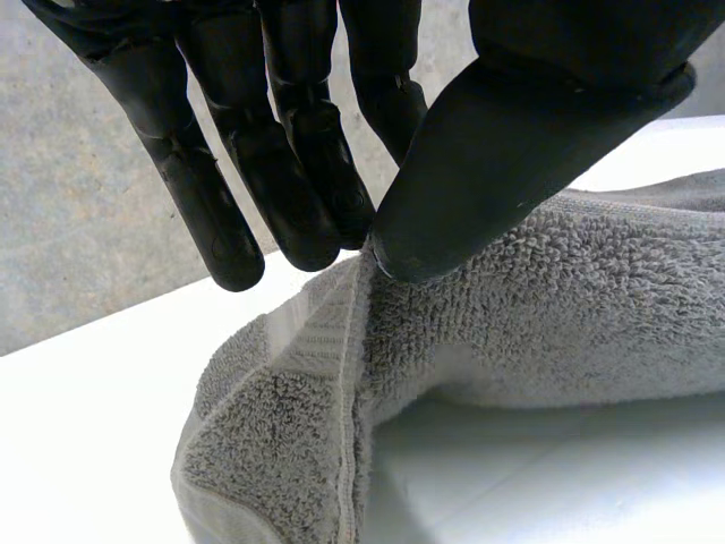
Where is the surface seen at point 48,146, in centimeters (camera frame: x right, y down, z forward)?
(-39.0, -16.0, 54.4)

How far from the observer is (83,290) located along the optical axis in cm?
59.7

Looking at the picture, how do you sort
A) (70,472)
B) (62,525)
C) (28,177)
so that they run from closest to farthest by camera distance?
1. (62,525)
2. (70,472)
3. (28,177)

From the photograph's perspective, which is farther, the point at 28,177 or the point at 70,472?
the point at 28,177

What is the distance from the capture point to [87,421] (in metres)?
0.358

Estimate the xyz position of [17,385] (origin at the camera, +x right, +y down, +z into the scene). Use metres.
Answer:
(-0.373, 0.119, 0.475)

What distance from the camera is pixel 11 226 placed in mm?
548

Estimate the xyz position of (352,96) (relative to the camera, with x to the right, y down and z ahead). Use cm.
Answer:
(-1.7, -27.5, 68.2)

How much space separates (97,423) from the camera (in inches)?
13.91

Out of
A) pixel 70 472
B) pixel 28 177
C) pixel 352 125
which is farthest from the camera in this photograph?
pixel 352 125

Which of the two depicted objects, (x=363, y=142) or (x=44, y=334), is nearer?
(x=44, y=334)

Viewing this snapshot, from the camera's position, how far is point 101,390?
16.38 inches

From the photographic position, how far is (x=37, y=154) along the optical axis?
1.778ft

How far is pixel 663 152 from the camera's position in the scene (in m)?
0.653

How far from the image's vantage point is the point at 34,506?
10.75 inches

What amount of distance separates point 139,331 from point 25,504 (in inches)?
11.01

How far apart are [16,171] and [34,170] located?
18 mm

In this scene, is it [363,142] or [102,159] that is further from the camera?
[363,142]

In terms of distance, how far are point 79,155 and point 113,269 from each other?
0.497ft

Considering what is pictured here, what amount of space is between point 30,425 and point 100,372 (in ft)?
0.306

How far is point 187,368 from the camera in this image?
0.423 meters

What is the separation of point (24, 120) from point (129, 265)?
8.23 inches

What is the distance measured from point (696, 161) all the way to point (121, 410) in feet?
2.394
